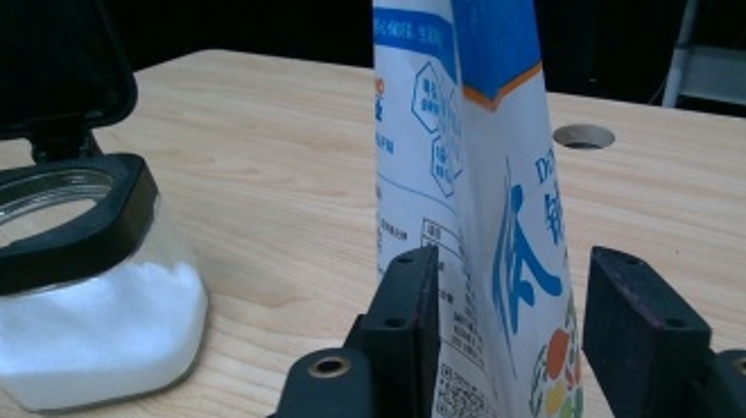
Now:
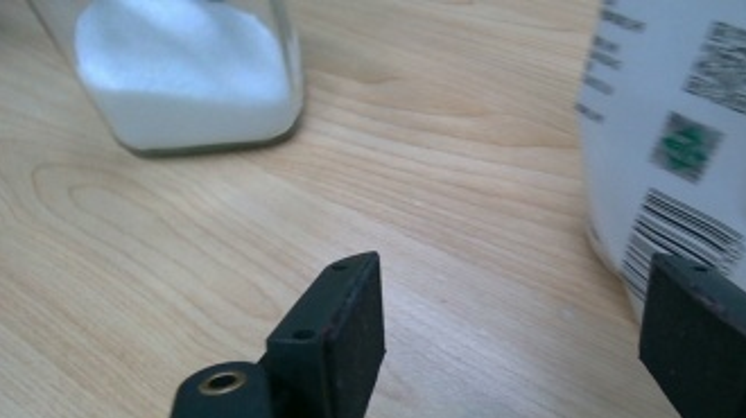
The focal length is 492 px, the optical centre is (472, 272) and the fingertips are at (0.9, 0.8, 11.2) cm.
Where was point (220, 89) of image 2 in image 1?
[110, 356]
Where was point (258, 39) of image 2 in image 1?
[155, 295]
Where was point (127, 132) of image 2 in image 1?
[29, 400]
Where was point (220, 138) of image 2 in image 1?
[114, 394]
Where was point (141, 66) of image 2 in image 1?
[35, 349]
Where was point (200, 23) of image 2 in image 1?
[99, 292]
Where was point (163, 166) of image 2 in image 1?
out of view
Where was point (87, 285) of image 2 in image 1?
out of view
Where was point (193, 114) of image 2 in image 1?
[85, 381]
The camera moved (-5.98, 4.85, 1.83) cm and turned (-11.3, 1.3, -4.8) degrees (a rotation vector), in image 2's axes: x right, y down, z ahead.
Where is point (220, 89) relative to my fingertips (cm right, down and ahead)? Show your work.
Match in image 1: (110, 356)
Lens distortion: small
With the camera's turn undone = (110, 356) rotated by (11.3, -1.3, 4.8) degrees = (94, 228)
Shift in y = 228 − 89 = 139 px
Pixels from centre = 228 − 272 = -44 px
Depth = (focal length × move down − pixels from centre × move ahead) / shift = (492 × 4.85 − (-44) × 1.83) / 139 = (2386.2 − (-80.52)) / 139 = 2466.72 / 139 = 17.7 cm
Right of the camera = (x − centre x) × depth / focal length = (220 − 472) × 17.7 / 492 = -9.1 cm
Down from the camera = (y − centre y) × depth / focal length = (89 − 272) × 17.7 / 492 = -6.6 cm
Offset = (right, down, depth) − fingertips = (-9.1, -6.6, 17.7) − (0.9, 0.8, 11.2) = (-10.0, -7.4, 6.5) cm
Would the fingertips close on that exact spot? no
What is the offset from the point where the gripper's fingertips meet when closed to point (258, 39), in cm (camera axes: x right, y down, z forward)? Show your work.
Match in image 1: (155, 295)
Lens distortion: small
With the camera's turn undone = (155, 295) rotated by (11.3, -1.3, 4.8) degrees = (137, 169)
Shift in y = 169 − 39 = 130 px
Pixels from centre = 169 − 272 = -103 px
Depth = (focal length × move down − pixels from centre × move ahead) / shift = (492 × 4.85 − (-103) × 1.83) / 130 = (2386.2 − (-188.49)) / 130 = 2574.69 / 130 = 19.8 cm
Right of the camera ≈ -8.7 cm
Down from the camera ≈ -9.5 cm
Offset = (right, down, depth) − fingertips = (-8.7, -9.5, 19.8) − (0.9, 0.8, 11.2) = (-9.6, -10.3, 8.6) cm
Would the fingertips close on that exact spot? no
